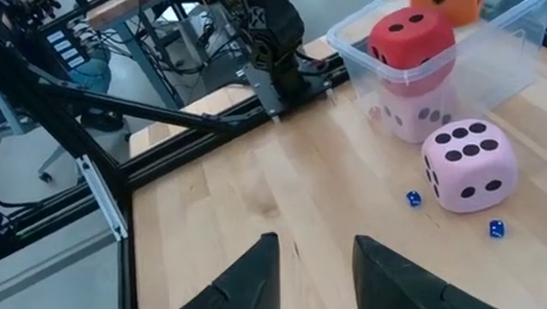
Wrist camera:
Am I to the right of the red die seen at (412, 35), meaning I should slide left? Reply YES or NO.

NO

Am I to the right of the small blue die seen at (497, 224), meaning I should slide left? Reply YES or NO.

NO

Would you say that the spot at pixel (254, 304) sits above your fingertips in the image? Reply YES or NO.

NO

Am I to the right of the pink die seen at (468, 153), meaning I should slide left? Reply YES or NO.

NO

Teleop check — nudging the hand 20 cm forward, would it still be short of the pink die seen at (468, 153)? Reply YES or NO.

YES

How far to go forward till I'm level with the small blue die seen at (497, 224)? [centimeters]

28.7 cm

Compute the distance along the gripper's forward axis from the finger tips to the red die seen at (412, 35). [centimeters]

38.0 cm

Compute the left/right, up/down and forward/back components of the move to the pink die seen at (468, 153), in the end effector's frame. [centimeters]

right: 18.7 cm, then down: 5.8 cm, then forward: 30.5 cm

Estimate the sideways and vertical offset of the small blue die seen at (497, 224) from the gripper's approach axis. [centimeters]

right: 22.3 cm, then down: 13.3 cm

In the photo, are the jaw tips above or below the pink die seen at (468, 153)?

below

